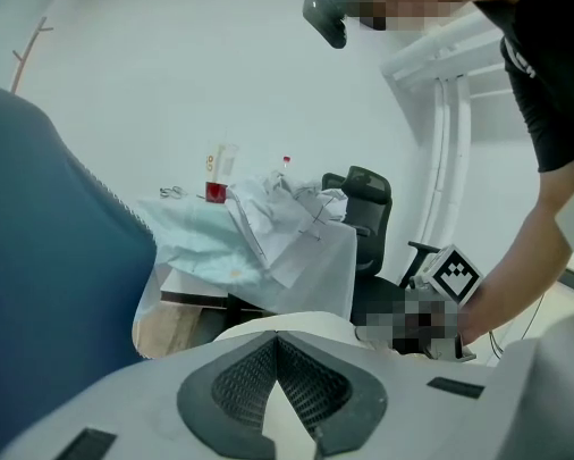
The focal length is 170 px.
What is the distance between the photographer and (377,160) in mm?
1143

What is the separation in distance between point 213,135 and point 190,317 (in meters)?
1.033

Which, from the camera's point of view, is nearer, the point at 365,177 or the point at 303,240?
the point at 303,240

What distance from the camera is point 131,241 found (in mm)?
181

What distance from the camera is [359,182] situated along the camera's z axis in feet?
3.153

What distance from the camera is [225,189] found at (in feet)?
1.360

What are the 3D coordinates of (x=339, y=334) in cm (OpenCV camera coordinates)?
(8.9, 16.7, 24.5)

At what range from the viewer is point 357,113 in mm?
1031

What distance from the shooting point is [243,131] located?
85.7 cm

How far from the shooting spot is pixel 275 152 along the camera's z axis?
3.057 ft

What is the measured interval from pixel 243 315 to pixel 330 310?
0.675 metres

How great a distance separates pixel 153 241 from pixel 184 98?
3.122ft

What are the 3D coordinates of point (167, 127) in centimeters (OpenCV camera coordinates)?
(-61.7, -56.4, 72.8)

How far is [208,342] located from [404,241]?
1649 mm

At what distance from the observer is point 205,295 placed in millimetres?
974

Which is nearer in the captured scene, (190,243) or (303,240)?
(190,243)

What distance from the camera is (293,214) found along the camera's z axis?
36.7 centimetres

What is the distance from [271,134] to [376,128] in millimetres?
766

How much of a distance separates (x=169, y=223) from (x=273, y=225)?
0.233m

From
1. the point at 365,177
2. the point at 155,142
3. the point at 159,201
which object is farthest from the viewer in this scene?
the point at 365,177

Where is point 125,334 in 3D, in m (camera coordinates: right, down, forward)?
(-0.240, 0.152, 0.163)

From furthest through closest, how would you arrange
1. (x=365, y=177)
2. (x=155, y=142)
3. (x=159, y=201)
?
(x=365, y=177) → (x=155, y=142) → (x=159, y=201)

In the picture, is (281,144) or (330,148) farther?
(330,148)
